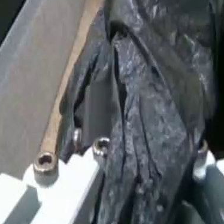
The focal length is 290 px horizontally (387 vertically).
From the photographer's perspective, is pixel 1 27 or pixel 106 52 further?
pixel 1 27

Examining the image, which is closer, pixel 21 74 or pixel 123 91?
pixel 123 91

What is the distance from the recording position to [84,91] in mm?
124

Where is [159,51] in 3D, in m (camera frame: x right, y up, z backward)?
(0.017, 0.016, -0.105)

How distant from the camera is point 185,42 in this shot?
0.355 feet

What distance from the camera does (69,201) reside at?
0.270ft

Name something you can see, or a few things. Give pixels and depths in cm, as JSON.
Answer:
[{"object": "trash bin", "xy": [176, 44], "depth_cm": 10.8}]

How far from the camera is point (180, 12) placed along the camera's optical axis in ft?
0.365

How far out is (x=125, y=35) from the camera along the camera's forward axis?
112mm

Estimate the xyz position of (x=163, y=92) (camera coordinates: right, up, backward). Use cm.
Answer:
(1.7, 0.5, -9.9)

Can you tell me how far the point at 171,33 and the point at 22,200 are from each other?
0.221 ft

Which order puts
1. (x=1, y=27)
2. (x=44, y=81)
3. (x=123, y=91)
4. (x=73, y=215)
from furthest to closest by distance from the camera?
(x=44, y=81) → (x=1, y=27) → (x=123, y=91) → (x=73, y=215)

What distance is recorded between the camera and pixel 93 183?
9.1 centimetres

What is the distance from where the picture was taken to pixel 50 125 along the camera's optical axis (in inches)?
27.75

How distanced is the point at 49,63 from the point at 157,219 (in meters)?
0.660

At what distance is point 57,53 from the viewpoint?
765 mm

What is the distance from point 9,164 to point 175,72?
50.9 centimetres
